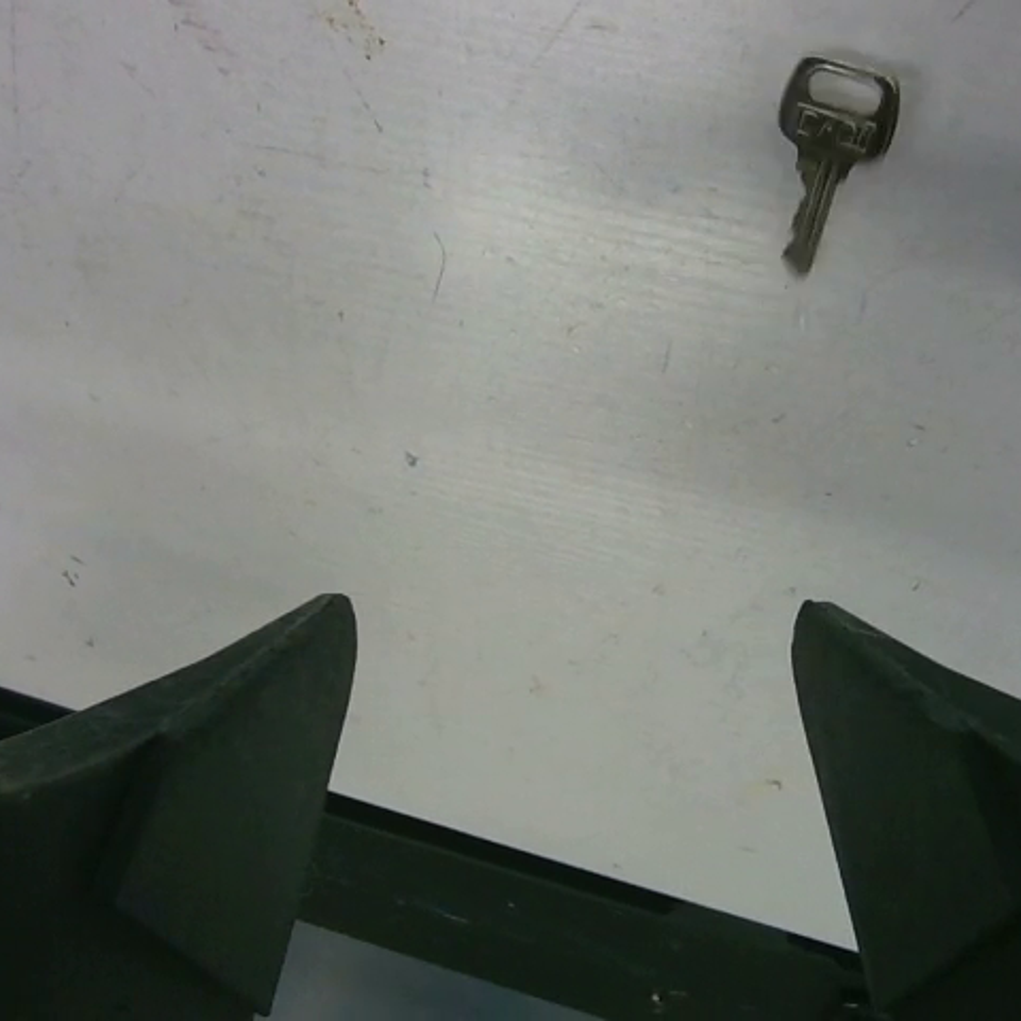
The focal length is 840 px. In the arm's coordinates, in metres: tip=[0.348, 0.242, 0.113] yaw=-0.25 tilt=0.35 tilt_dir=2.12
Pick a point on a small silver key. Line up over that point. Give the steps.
Small silver key: at (834, 154)
Where the gripper would land: (675, 354)
Gap right in the picture ~ 0.034 m
Gap up in the picture ~ 0.057 m
Picture right, in the arm's axes = (cos(yaw), sin(yaw)) = (cos(-0.25), sin(-0.25)) = (0.969, -0.247)
Picture up, in the arm's axes = (-sin(yaw), cos(yaw)) = (0.247, 0.969)
Move = gap right * picture right + gap up * picture up = 0.034 * (0.969, -0.247) + 0.057 * (0.247, 0.969) = (0.047, 0.047) m
Goal = tip + move = (0.348, 0.242) + (0.047, 0.047) = (0.395, 0.289) m
Distance to move = sqrt(0.047**2 + 0.047**2) = 0.066 m
Already lined up (within 0.02 m)? 0.066 >= 0.02, so no
